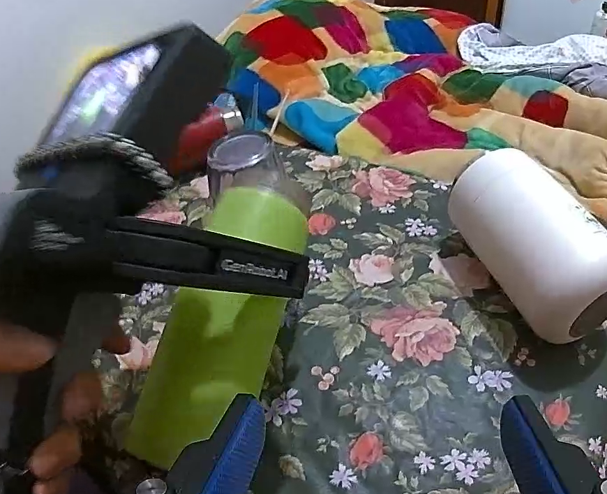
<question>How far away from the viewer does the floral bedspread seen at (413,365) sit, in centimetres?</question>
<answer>27.0</answer>
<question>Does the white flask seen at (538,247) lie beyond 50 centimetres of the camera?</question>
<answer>no</answer>
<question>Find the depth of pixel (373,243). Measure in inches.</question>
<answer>14.1</answer>
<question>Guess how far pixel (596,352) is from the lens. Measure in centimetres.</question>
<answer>25.1</answer>
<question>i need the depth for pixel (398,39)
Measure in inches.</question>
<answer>37.9</answer>
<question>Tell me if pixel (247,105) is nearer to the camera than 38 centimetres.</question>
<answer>no</answer>
